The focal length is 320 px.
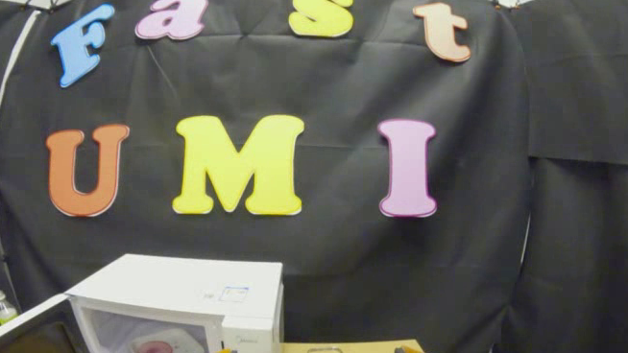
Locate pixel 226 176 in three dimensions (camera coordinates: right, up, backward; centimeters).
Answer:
(-24.2, 0.4, -83.5)

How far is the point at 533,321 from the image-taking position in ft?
2.349

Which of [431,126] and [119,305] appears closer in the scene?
[119,305]

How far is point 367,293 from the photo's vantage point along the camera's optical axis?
0.845 metres

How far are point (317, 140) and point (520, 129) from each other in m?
0.688

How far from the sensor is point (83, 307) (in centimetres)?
42.1

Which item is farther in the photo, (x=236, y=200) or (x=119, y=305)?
(x=236, y=200)

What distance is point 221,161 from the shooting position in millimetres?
835

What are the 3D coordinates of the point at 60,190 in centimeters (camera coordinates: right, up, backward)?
(-79.3, 0.2, -73.5)

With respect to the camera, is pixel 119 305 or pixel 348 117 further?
pixel 348 117

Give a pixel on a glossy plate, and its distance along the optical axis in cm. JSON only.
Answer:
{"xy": [162, 350], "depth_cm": 49.3}

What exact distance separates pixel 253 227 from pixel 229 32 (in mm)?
681

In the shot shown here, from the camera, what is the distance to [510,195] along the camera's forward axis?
87.1 centimetres

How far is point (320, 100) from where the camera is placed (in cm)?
86.7

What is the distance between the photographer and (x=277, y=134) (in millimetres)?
855

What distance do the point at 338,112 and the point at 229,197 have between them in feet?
1.337

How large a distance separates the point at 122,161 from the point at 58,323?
1.761ft

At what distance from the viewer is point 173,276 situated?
585mm

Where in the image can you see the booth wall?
(609, 247)

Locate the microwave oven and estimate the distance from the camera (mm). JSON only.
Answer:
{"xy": [186, 291], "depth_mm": 514}
